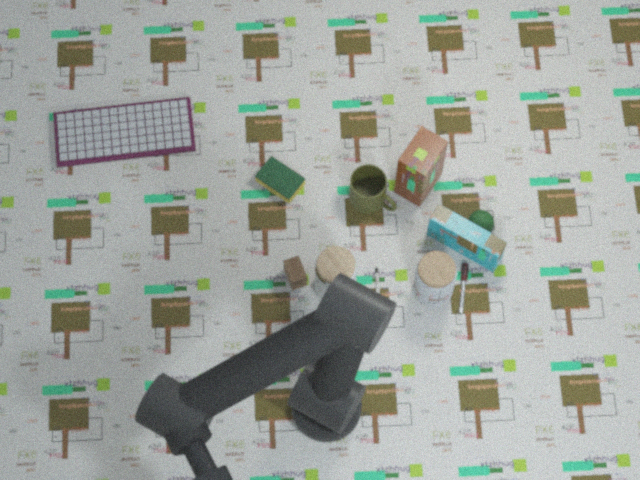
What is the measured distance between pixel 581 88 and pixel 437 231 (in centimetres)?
49.5

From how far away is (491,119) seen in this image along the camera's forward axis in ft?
10.16

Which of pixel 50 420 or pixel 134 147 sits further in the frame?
pixel 134 147

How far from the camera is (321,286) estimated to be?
112.28 inches

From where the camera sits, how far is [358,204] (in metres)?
2.98

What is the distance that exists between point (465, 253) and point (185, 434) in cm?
73.5

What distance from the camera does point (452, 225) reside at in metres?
2.90

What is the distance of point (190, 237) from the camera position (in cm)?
299.0

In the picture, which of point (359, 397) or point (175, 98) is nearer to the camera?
point (359, 397)

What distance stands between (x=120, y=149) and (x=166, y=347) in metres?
0.46

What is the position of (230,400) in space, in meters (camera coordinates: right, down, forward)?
(-0.165, 0.295, 2.602)

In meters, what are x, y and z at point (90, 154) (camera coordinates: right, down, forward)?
(-0.494, -0.184, 3.043)

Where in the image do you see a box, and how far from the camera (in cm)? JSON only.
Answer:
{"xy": [466, 238], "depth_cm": 289.4}

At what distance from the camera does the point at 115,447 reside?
281.9 cm

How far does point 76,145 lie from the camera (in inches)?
120.26

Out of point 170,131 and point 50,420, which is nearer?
point 50,420

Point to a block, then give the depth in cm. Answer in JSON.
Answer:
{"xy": [295, 273], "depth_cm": 290.5}

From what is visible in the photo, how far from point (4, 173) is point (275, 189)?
58.7 centimetres

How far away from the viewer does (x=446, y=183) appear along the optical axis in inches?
119.61
